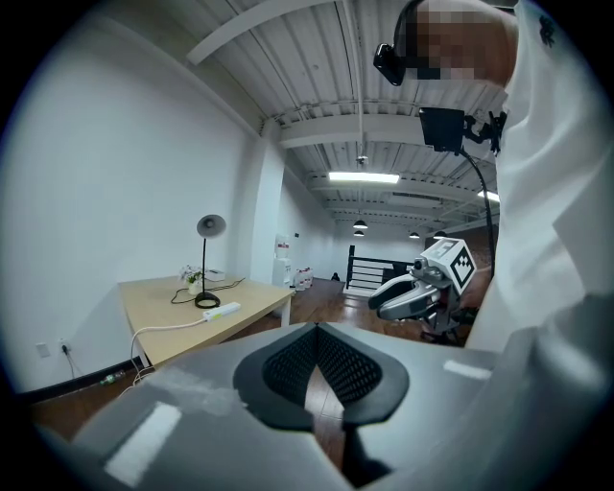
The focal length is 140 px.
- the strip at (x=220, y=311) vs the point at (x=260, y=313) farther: the point at (x=260, y=313)
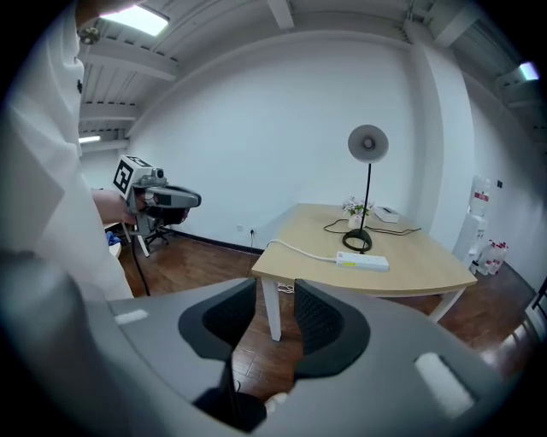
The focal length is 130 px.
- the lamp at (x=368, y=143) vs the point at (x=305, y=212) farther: the point at (x=305, y=212)
